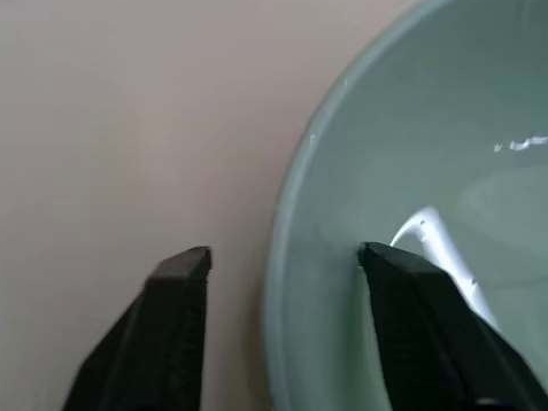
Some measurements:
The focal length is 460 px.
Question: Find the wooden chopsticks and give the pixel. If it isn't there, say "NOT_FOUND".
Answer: NOT_FOUND

Question: The spot at <512, 310> — depth? Use a full sentence.
Answer: From the lens, the spot at <512, 310> is about 11.2 cm away.

Question: At which pixel can you see a bowl, and how far away, in cm? If it isn't there, say "NOT_FOUND".
Answer: <479, 234>, 11.5 cm

